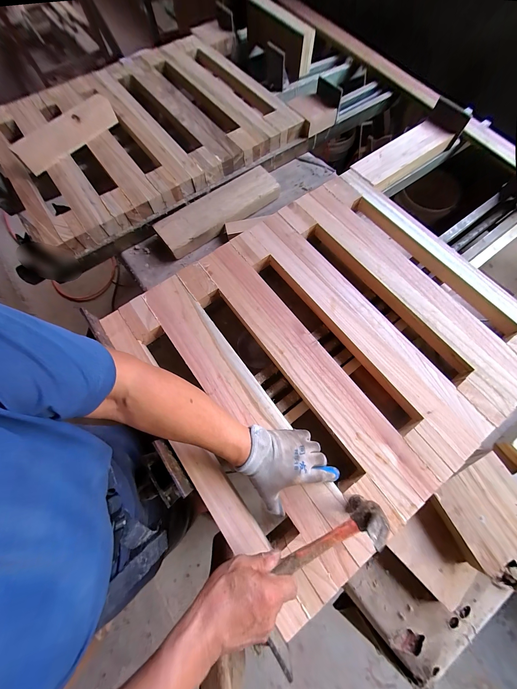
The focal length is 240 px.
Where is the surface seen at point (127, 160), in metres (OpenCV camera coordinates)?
(-0.428, -0.601, 0.772)

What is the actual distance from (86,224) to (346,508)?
36.75 inches

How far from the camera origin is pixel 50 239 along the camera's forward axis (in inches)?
26.09

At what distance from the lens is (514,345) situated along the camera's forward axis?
529 mm

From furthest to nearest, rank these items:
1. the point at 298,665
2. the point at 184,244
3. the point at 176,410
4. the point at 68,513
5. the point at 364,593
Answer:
the point at 298,665 > the point at 184,244 > the point at 364,593 > the point at 176,410 > the point at 68,513

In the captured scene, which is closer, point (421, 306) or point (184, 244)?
point (421, 306)

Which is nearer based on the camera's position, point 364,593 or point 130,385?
point 130,385

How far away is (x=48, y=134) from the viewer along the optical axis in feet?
2.617

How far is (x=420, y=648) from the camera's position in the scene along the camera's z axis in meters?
0.437

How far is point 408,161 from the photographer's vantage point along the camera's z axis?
70.9 cm

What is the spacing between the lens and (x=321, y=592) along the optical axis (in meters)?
0.397

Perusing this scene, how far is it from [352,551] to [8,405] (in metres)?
0.526

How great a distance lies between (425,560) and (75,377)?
2.188 feet

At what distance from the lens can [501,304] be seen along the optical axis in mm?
568

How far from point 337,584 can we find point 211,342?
49.6cm

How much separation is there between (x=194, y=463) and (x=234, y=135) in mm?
954

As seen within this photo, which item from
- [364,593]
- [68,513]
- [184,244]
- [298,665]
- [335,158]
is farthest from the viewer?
[335,158]

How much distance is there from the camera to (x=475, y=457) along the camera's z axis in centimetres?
47.1

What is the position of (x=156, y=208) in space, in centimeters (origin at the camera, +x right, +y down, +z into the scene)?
(-31.2, -41.4, 72.0)

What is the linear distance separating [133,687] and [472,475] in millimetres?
590

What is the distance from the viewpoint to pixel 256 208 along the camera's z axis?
2.507 feet

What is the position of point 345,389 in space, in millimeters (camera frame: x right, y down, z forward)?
(185, 96, 501)
